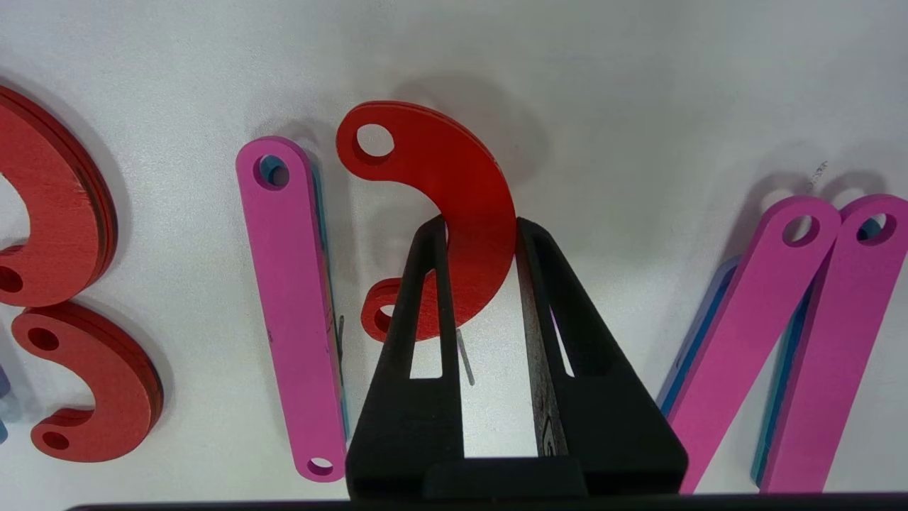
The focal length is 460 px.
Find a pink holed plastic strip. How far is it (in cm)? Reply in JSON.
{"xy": [279, 206], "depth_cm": 12.7}
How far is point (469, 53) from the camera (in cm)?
11.8
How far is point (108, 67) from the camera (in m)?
0.123
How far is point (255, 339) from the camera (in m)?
0.160
